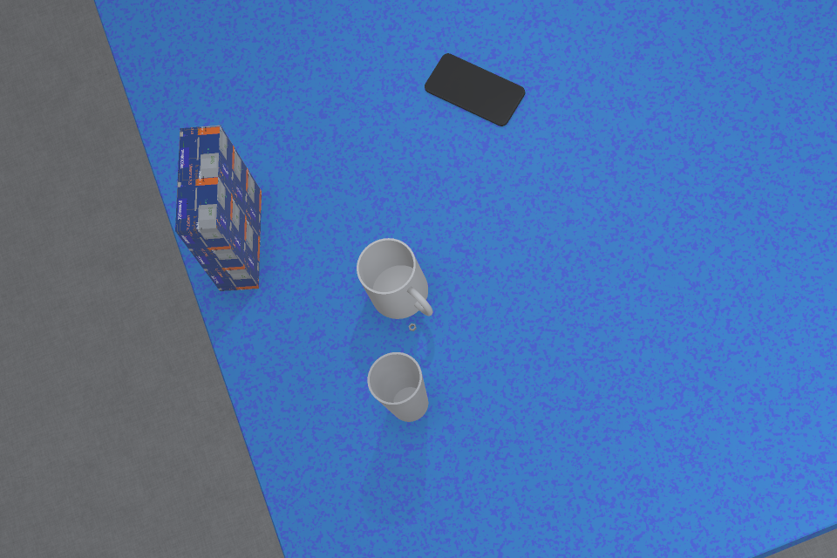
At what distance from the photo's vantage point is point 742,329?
301.5cm

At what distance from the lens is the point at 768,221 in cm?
306.6

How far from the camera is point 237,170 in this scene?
10.153 feet

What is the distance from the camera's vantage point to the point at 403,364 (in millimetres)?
3000

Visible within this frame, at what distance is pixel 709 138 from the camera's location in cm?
313.0

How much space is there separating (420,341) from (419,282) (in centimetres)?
9.1

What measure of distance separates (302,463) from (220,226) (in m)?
0.360

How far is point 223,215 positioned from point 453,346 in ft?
1.243

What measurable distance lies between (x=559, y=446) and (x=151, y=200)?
1.535 meters

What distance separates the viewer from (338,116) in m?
3.253

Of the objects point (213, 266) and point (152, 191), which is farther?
point (152, 191)

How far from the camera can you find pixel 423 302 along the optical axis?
303.0 cm

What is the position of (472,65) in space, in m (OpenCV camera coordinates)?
(0.080, -0.319, 3.234)

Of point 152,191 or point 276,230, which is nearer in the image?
point 276,230

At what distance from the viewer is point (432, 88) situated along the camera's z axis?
3.232 metres

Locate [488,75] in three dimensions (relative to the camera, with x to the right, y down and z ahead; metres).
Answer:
(0.105, -0.303, 3.223)
